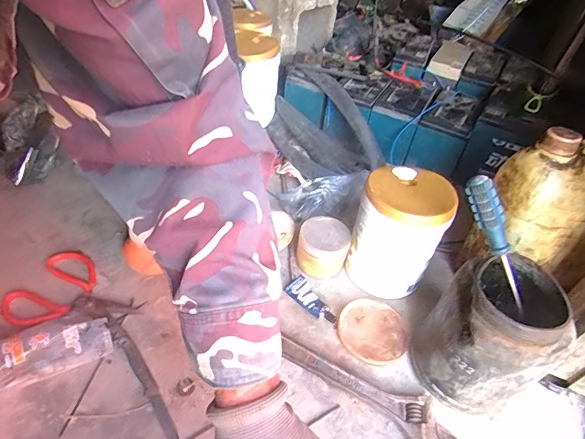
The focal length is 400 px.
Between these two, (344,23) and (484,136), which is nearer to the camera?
(484,136)

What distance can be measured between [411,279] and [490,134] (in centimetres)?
34.4

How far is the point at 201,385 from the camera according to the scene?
510 mm

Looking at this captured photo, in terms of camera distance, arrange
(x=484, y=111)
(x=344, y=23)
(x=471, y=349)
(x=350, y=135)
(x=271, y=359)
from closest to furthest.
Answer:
1. (x=271, y=359)
2. (x=471, y=349)
3. (x=484, y=111)
4. (x=350, y=135)
5. (x=344, y=23)

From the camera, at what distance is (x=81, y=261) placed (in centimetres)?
62.4

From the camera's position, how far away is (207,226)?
302mm

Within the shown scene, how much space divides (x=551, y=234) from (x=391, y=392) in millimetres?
293

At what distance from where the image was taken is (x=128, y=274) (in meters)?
0.627

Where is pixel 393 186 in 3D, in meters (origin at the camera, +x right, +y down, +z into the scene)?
(0.143, -0.047, 0.570)

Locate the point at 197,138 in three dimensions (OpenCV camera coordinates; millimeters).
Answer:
(-69, -59, 285)

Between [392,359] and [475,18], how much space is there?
36.65 inches

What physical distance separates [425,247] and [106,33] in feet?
1.595

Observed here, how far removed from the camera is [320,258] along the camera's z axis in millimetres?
622

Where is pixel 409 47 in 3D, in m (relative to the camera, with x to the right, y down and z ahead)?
(0.273, -0.403, 0.946)

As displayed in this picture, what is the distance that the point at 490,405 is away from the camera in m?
0.484

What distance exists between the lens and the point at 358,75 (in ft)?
2.938

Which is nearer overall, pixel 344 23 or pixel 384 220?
pixel 384 220

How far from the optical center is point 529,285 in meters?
0.495

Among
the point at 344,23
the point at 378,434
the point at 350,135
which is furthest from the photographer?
the point at 344,23

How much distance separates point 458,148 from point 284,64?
0.444 metres

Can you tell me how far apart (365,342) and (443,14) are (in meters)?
1.083

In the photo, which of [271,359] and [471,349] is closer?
[271,359]

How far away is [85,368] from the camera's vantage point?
1.667 ft
